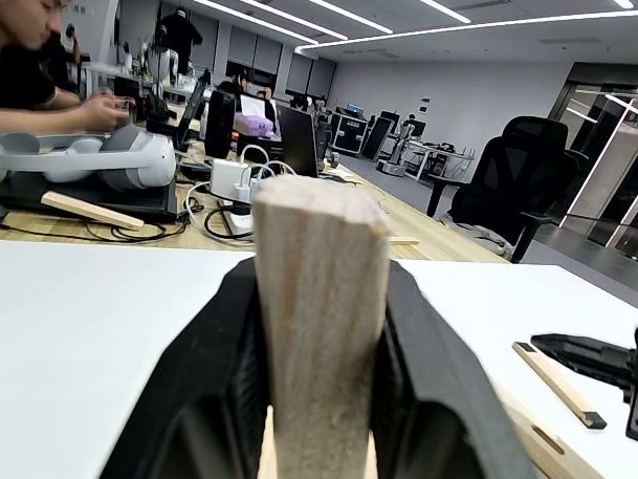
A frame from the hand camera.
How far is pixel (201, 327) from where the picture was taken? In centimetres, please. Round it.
6 centimetres

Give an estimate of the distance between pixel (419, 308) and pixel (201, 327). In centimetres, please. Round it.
4 centimetres

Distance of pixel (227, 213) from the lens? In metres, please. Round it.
0.65 metres

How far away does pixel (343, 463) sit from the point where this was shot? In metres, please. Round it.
0.07 metres

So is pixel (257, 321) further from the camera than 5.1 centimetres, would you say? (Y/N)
Y

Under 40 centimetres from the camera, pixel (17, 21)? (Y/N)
N

